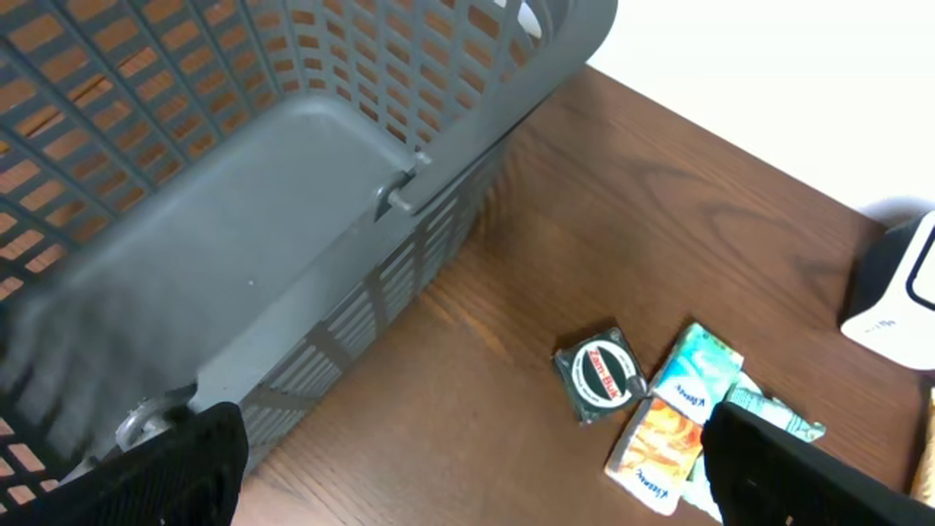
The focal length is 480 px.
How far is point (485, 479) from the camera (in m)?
0.38
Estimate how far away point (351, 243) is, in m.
0.16
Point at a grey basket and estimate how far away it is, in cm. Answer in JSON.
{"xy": [310, 117], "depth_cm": 46.8}
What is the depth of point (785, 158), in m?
0.51
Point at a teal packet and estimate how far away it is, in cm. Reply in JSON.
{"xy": [696, 377], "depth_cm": 39.9}
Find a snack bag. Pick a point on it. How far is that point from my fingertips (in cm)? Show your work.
Where the fingertips would meet: pixel (466, 431), depth ≈ 9.5 cm
Snack bag: pixel (658, 450), depth ≈ 37.5 cm
Ahead = object depth − fingertip depth = 37.5 − 9.5 = 28.0 cm
Right of the fingertips ≈ 14.9 cm
Down from the fingertips ≈ 11.5 cm
Total distance = √(ahead² + right² + down²) = √(28.0² + 14.9² + 11.5²) = 33.7 cm
